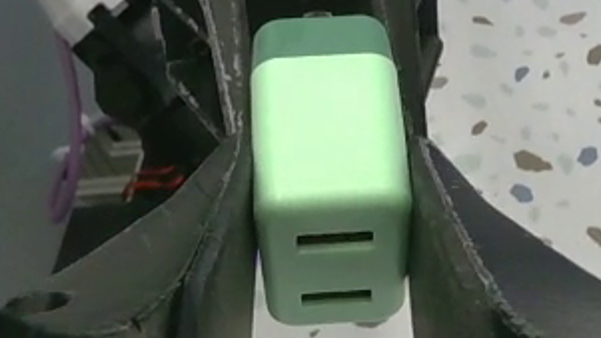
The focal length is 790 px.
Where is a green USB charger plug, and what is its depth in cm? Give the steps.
Location: (328, 129)
Opposite edges: (327, 19), (335, 321)
Apparent span = √((335 - 327)² + (321 - 19)²) = 302 px
Real span ≈ 5.4 cm
Depth = focal length × real span / apparent span = 790 × 5.4 / 302 = 14.1 cm
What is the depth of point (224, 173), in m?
0.122
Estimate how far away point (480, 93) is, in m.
0.567
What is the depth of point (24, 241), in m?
0.553
